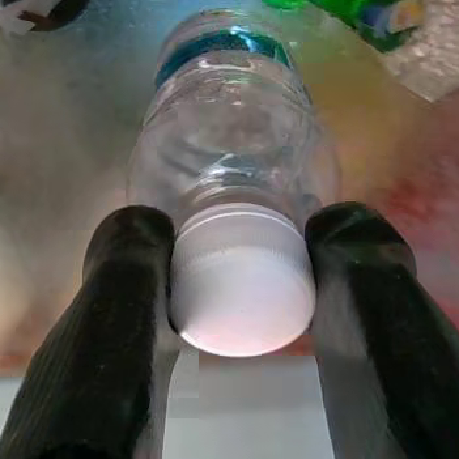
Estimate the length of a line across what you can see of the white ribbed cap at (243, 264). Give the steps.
True size ~ 2.7 cm
Edges: (243, 203), (243, 356)
Size in the image = 356 - 203 = 153 px
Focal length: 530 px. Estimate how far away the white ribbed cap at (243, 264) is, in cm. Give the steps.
Depth = focal length * true size / size in the image = 530 * 2.7 / 153 = 9.4 cm
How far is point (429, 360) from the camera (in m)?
0.062
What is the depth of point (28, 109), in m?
0.250
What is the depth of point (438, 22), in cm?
24.9
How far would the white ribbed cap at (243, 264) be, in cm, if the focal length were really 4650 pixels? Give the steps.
Depth = focal length * true size / size in the image = 4650 * 2.7 / 153 = 82.1 cm
